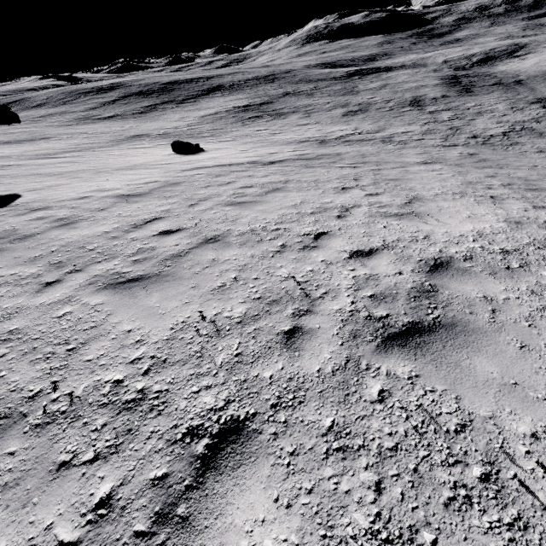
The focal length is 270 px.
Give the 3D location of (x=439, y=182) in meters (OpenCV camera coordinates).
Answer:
(5.67, -3.06, 9.27)

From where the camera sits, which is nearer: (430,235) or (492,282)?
(492,282)

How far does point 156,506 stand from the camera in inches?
75.2

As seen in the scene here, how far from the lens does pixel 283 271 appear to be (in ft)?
14.5

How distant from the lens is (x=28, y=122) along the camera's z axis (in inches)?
1774

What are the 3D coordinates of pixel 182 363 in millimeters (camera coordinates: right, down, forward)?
(-971, 980, 2945)

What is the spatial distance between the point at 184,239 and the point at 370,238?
12.3ft

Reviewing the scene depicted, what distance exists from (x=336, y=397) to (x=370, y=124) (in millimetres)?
29531

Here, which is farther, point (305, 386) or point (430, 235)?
point (430, 235)

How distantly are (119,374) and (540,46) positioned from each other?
81390mm

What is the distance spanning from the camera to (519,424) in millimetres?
2273

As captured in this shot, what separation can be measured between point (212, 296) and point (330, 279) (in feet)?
5.88

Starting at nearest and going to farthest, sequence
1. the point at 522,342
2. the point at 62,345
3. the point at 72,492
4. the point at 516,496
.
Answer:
the point at 516,496
the point at 72,492
the point at 522,342
the point at 62,345

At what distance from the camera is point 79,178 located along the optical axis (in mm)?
11773

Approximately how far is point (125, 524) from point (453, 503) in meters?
2.22

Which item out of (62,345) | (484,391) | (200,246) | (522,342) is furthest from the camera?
(200,246)

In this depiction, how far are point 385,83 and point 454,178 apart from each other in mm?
44952

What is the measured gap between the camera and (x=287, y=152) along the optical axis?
16938 millimetres

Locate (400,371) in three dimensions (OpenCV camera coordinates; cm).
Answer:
(128, 99, 275)

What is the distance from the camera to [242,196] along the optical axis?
27.3 ft

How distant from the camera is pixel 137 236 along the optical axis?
234 inches

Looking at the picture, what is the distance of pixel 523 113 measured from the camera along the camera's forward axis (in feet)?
80.9

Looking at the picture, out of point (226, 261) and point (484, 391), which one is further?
point (226, 261)
